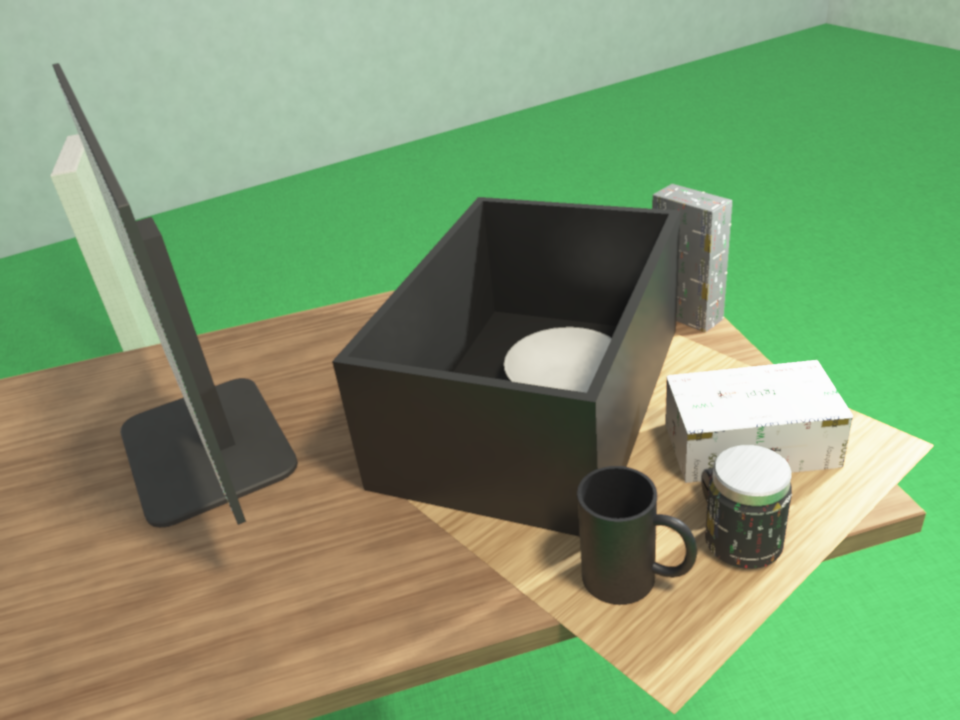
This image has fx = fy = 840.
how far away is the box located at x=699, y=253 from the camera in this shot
~102.3 centimeters
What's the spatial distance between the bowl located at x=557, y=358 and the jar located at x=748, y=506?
~37.8 centimeters
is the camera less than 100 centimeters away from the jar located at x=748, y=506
Yes
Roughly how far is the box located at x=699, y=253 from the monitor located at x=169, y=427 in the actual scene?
~67.9 centimeters
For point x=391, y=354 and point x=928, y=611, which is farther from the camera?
Point x=928, y=611
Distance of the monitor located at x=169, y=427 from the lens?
~101.1 centimeters
